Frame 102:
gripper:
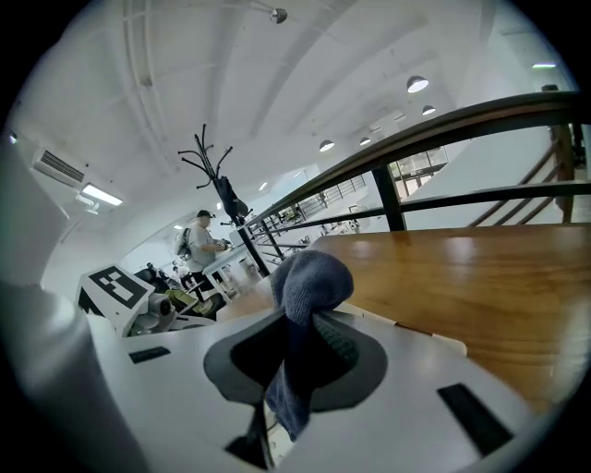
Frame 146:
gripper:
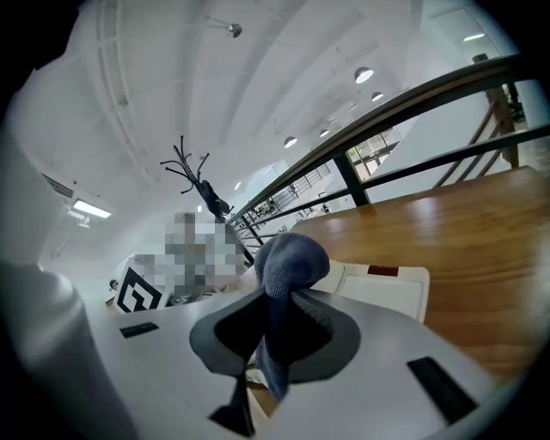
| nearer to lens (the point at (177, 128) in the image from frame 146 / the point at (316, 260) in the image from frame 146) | the point at (316, 260) in the image from frame 146 |
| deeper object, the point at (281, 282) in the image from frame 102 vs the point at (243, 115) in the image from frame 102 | the point at (243, 115) in the image from frame 102 |
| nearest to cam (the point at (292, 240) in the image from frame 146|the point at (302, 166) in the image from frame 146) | the point at (292, 240) in the image from frame 146 |
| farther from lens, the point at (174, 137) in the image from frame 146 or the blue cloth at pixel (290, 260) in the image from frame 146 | the point at (174, 137) in the image from frame 146 |
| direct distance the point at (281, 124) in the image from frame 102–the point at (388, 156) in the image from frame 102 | 5643 mm |
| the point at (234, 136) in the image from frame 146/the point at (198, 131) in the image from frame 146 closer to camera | the point at (198, 131) in the image from frame 146 |
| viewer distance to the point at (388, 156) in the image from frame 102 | 343 mm |
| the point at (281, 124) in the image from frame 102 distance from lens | 4262 mm |
